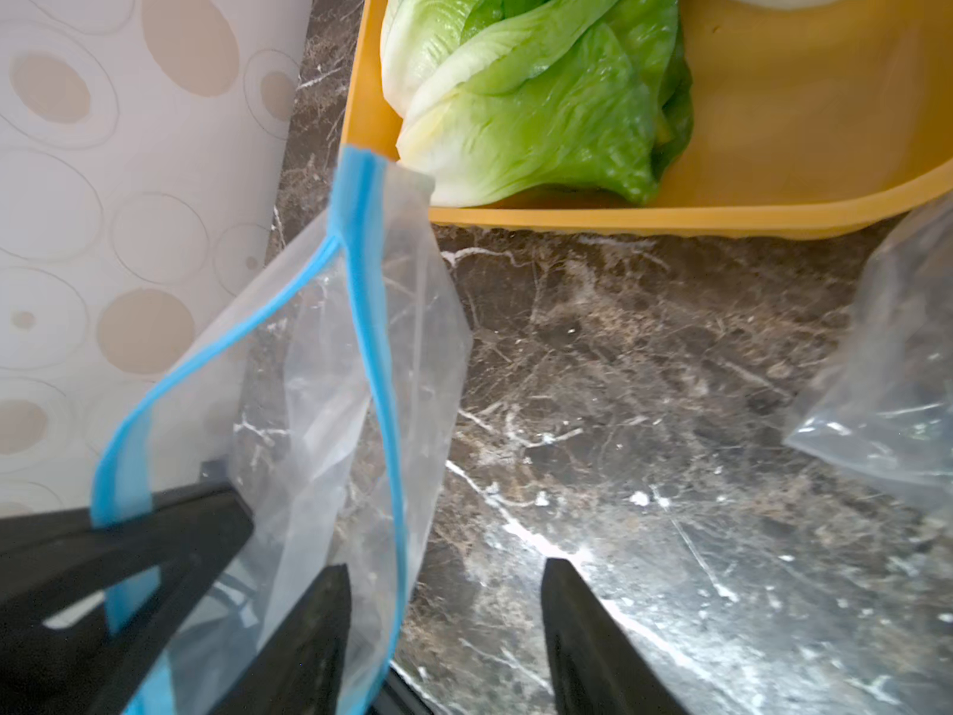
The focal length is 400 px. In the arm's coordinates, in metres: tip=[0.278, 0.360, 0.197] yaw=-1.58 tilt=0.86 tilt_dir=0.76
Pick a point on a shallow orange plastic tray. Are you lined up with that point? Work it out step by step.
Shallow orange plastic tray: at (858, 100)
Where the gripper would land, going straight down: (642, 476)
Gap right in the image ≈ 0.103 m
Gap up in the image ≈ 0.173 m
Image right, in the arm's axes = (cos(yaw), sin(yaw)) = (cos(-1.58), sin(-1.58)) = (-0.009, -1.000)
Image up, in the arm's axes = (-sin(yaw), cos(yaw)) = (1.000, -0.009)
Move = gap right * image right + gap up * image up = 0.103 * (-0.009, -1.000) + 0.173 * (1.000, -0.009) = (0.172, -0.105) m
New position = tip + move = (0.278, 0.360) + (0.172, -0.105) = (0.450, 0.255) m
Distance to move = sqrt(0.172^2 + (-0.105)^2) = 0.202 m
Lined up (within 0.02 m)? 0.202 >= 0.02, so no
